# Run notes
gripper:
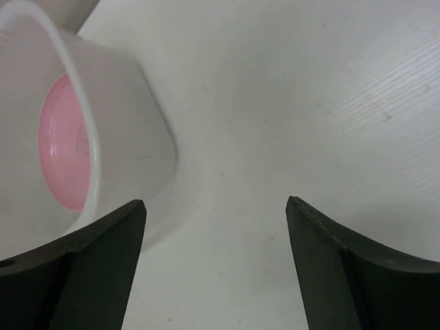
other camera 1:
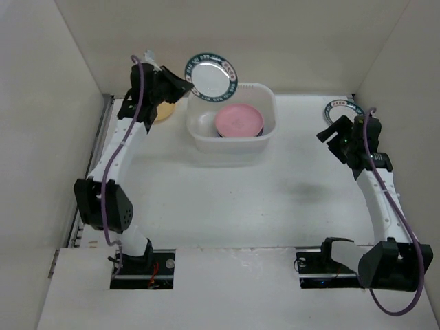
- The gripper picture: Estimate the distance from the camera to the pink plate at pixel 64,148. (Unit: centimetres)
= 48.0
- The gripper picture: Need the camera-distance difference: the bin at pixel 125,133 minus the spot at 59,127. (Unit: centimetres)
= -15.4
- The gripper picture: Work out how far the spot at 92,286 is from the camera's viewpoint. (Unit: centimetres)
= 9.2
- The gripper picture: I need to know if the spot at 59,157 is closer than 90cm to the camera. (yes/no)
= Yes
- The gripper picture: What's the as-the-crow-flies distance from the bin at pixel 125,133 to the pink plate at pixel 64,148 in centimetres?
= 21.2
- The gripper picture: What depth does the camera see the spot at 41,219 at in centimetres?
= 52.1
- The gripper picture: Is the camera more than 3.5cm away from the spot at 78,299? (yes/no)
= Yes
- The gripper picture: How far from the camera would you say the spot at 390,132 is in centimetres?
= 27.6
